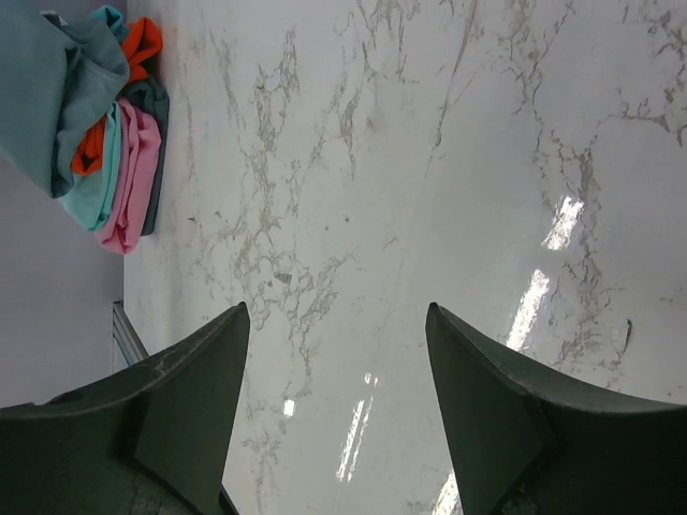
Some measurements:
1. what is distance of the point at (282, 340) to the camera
13.9 in
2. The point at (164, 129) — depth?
20.0 in
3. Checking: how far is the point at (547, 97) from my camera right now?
6.9 in
